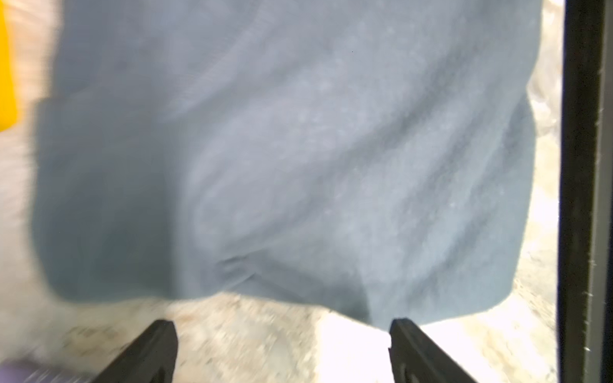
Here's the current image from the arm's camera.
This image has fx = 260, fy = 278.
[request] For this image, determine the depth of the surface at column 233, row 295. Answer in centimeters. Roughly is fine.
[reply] 14cm
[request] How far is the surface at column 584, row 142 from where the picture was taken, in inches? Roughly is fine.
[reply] 6in
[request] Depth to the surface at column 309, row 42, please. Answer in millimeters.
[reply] 122mm
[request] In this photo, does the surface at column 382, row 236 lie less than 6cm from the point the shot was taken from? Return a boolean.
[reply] false
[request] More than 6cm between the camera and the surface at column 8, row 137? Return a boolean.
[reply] true
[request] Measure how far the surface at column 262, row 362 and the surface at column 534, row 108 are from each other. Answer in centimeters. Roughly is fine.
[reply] 19cm
